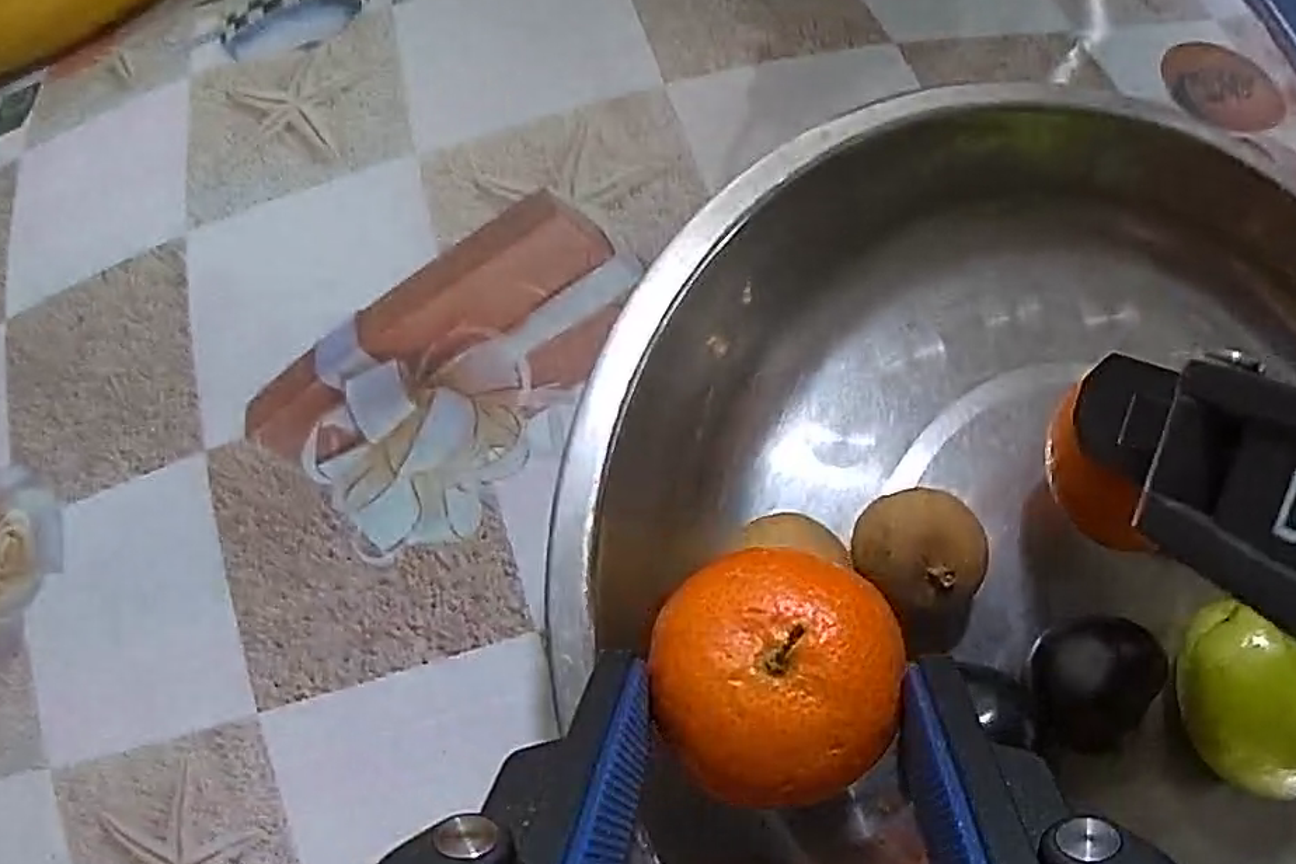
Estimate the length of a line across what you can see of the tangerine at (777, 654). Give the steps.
Actual span ≈ 3.8 cm
Endpoints: (777, 549), (777, 807)
Span in the image = 807 − 549 = 258 px
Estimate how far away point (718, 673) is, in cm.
11.4
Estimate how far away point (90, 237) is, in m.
0.179
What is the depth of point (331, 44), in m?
0.206
